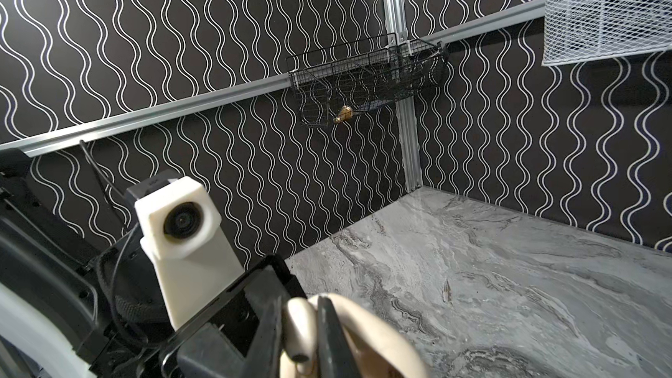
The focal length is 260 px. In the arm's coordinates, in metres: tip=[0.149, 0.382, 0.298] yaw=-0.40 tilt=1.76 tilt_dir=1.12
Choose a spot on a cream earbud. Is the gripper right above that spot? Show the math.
Cream earbud: pixel (300, 336)
Where the gripper would land: (295, 313)
Gap right in the picture ~ 0.002 m
Gap up in the picture ~ -0.009 m
Picture right, in the arm's axes = (cos(yaw), sin(yaw)) = (cos(-0.40), sin(-0.40)) = (0.921, -0.389)
Picture up, in the arm's axes = (-sin(yaw), cos(yaw)) = (0.389, 0.921)
Move = gap right * picture right + gap up * picture up = 0.002 * (0.921, -0.389) + (-0.009) * (0.389, 0.921) = (-0.002, -0.009) m
Goal = tip + move = (0.149, 0.382) + (-0.002, -0.009) = (0.147, 0.373) m
Distance to move = sqrt((-0.002)**2 + (-0.009)**2) = 0.009 m
Lined up (within 0.02 m)? 0.009 < 0.02, so yes
